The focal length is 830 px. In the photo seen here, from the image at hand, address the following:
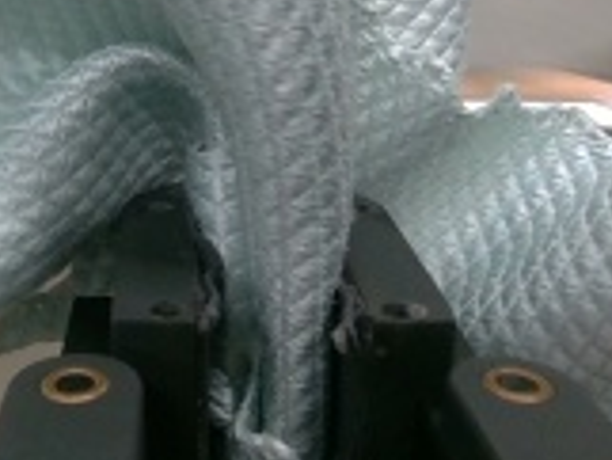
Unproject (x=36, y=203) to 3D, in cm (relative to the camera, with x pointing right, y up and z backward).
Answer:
(-3.4, 0.3, -10.0)

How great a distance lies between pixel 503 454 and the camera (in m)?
0.066

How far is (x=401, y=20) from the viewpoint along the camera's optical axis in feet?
0.444

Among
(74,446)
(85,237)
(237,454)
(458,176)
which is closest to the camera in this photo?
(74,446)

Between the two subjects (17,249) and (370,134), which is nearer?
(17,249)

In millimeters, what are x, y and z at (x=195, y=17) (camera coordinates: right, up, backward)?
(-12, 23, -89)

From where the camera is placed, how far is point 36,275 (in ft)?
0.337

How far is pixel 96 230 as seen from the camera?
107mm

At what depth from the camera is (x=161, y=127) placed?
0.336 feet

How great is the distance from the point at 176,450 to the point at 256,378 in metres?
0.013

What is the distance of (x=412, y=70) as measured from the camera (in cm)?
12.8

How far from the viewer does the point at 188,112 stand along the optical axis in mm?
98

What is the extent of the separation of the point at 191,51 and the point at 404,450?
0.158 ft

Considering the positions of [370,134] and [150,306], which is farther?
[370,134]

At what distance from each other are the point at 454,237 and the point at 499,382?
5.0cm

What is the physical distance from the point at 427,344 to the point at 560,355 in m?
0.036

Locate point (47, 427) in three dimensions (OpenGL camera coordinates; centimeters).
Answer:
(-2.1, -1.6, -6.4)

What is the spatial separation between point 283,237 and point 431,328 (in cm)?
1.8

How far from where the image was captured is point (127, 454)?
6.2 centimetres

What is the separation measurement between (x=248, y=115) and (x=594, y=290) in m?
0.047

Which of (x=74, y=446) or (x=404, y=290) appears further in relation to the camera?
(x=404, y=290)

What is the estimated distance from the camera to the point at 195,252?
9.0 centimetres

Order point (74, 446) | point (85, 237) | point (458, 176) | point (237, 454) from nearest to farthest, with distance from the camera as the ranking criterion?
point (74, 446), point (237, 454), point (85, 237), point (458, 176)
